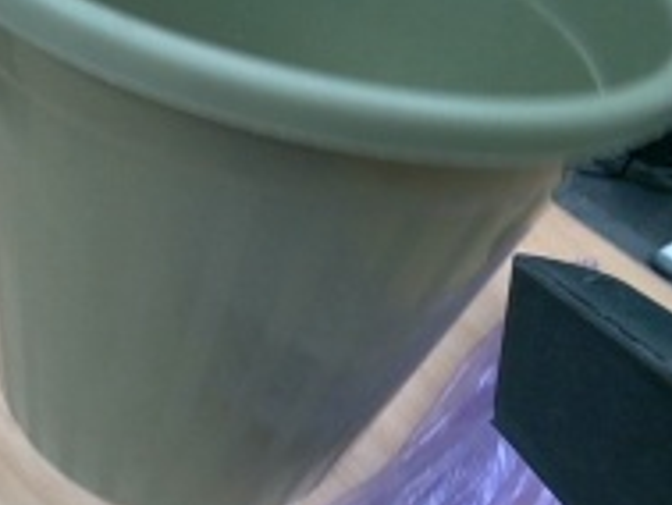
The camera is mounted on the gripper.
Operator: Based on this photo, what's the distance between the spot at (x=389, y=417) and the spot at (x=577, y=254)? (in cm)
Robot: 19.5
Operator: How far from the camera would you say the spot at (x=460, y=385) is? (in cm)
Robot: 37.2
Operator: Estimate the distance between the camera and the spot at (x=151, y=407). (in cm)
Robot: 22.5
